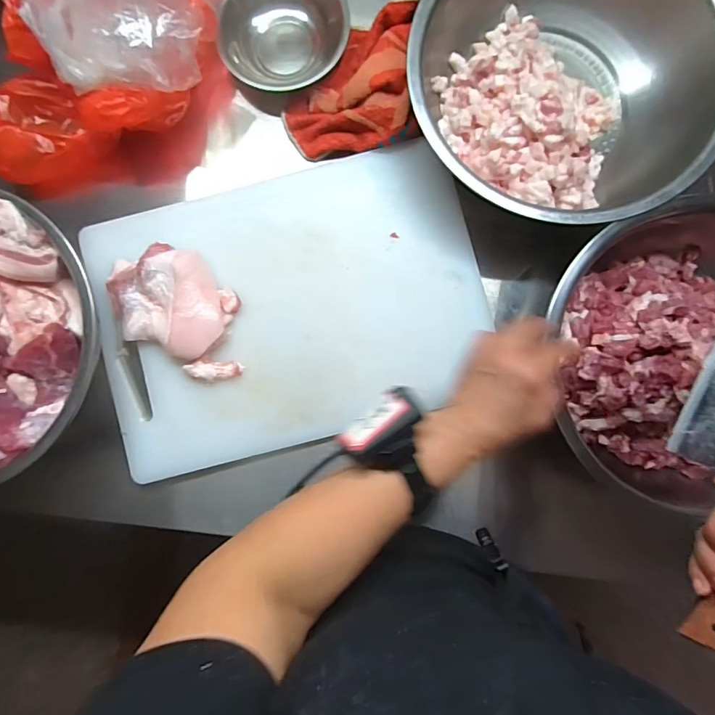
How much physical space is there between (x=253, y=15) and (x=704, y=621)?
749 mm

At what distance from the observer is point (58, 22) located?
0.418m

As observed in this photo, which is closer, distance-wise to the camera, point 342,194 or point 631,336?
point 631,336

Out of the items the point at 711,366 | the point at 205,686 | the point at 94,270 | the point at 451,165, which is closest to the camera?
the point at 205,686

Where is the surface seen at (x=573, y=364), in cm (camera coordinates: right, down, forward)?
(23.2, 0.5, 50.4)

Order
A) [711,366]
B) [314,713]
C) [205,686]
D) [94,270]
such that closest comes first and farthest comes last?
[314,713] < [205,686] < [711,366] < [94,270]

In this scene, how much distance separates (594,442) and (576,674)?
0.363 meters

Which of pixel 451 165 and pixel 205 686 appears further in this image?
pixel 451 165

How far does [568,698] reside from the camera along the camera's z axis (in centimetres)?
21.3

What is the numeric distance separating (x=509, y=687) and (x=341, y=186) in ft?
1.624

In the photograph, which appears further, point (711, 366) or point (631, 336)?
point (631, 336)

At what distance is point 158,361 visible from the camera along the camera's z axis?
0.535 m

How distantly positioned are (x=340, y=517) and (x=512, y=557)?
0.560 meters

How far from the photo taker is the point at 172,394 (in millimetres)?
536

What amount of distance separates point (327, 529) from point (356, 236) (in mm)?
354

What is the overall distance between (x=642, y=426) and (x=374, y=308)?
1.074ft

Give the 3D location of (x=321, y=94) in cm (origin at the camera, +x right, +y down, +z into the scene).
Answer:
(-4.8, -33.7, 55.2)

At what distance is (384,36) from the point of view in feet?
1.773

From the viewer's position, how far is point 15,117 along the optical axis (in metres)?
0.497

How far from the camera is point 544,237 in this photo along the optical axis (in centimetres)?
64.6

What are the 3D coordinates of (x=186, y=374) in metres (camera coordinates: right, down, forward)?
(-0.212, 0.020, 0.530)

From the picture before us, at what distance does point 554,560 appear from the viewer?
2.501ft

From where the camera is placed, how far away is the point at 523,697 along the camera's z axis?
204 mm
